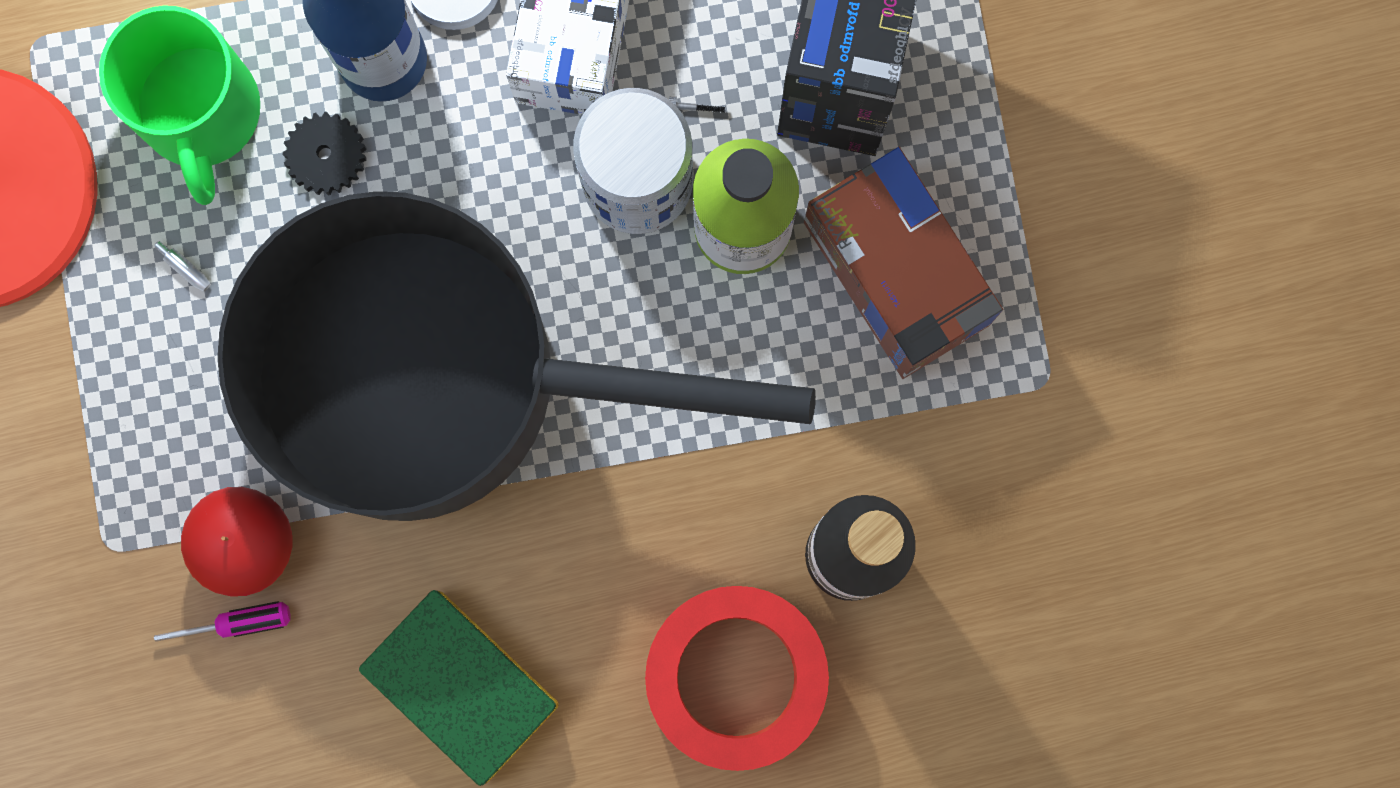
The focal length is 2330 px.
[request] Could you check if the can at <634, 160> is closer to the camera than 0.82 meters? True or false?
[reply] false
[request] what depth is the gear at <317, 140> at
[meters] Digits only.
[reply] 1.54
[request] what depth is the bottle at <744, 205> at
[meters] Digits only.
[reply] 1.40
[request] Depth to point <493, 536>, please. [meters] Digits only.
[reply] 1.53
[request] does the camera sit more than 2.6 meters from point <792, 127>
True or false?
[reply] false
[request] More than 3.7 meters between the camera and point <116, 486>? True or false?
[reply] false
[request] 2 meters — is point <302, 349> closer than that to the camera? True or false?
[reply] true
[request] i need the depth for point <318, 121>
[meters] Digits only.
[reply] 1.55
